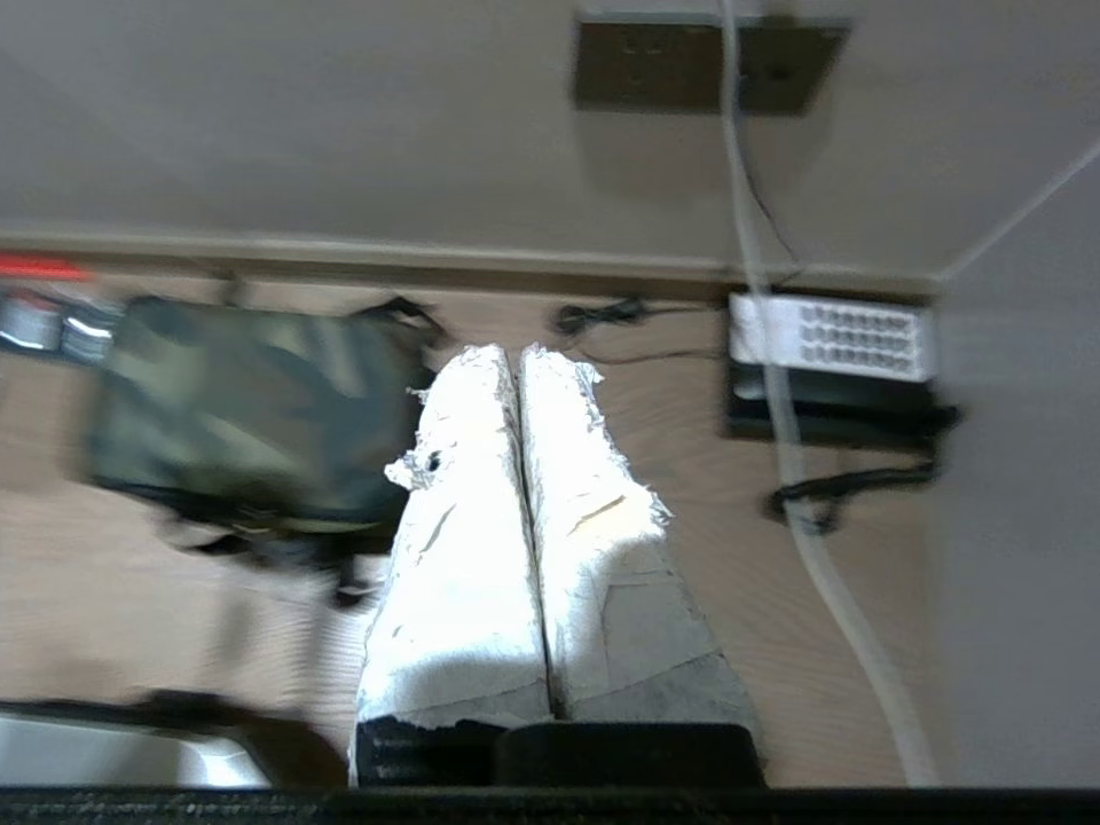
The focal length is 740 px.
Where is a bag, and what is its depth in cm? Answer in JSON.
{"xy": [254, 405], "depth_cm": 69.9}
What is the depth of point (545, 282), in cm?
86.4
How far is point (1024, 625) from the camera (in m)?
0.613
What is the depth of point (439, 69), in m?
0.559
